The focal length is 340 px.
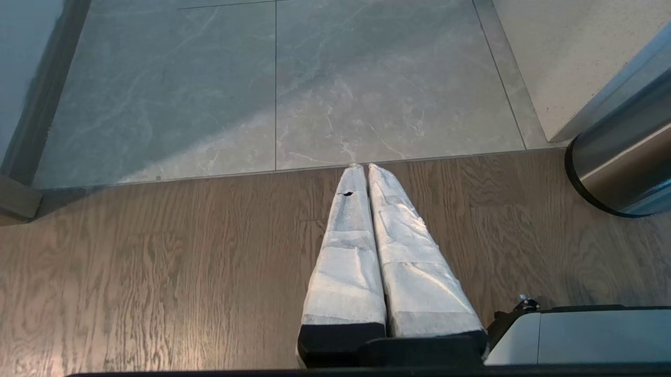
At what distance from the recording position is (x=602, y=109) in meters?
0.730

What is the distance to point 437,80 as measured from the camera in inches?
36.73

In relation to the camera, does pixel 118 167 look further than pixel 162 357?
Yes

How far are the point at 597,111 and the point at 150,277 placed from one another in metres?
1.034

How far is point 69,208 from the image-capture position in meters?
0.800

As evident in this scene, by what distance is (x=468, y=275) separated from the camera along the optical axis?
2.344 ft

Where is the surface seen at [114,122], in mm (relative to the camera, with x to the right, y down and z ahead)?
(-586, -188, 900)

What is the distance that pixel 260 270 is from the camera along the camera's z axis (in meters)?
0.730

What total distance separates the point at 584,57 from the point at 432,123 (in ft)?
1.096

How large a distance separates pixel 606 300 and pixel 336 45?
2.984ft

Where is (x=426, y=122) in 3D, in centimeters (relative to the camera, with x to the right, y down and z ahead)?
(23.6, -18.2, 87.5)

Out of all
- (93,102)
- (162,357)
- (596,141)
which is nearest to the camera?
(162,357)

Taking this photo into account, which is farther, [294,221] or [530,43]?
[530,43]

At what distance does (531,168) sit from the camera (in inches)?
31.96

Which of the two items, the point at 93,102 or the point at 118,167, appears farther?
the point at 93,102

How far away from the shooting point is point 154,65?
98.5 centimetres

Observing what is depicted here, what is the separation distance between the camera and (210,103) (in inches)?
36.28

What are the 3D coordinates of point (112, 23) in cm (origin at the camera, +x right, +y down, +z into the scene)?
(-70.1, -53.6, 106.4)

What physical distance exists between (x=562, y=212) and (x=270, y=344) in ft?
2.293

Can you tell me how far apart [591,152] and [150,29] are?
125.2cm

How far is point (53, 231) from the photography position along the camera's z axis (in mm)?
778

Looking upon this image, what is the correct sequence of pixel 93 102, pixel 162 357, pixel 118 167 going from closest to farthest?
pixel 162 357, pixel 118 167, pixel 93 102

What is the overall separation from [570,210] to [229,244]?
0.774m
